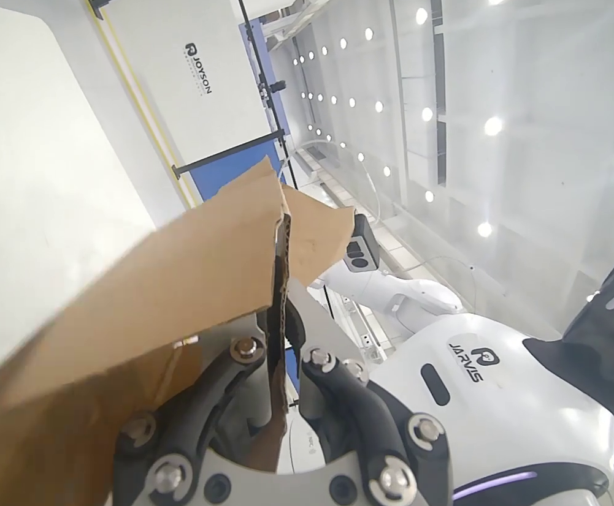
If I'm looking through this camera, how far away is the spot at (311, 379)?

Close to 8.5 centimetres.

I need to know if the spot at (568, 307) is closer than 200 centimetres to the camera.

nope

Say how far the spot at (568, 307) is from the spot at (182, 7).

588.1 centimetres

